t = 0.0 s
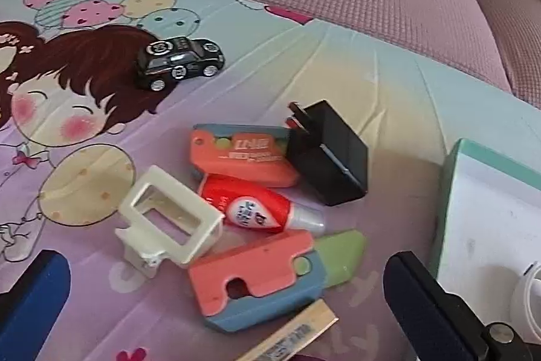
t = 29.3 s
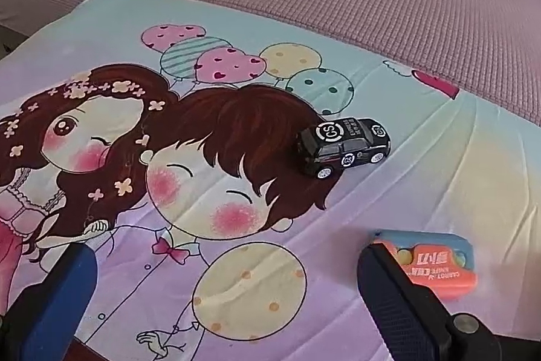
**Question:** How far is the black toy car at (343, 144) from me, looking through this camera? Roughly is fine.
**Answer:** 0.24 m.

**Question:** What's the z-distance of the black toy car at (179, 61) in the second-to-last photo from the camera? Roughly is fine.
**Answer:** 0.28 m.

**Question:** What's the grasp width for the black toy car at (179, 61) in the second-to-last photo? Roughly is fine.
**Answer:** 0.03 m.

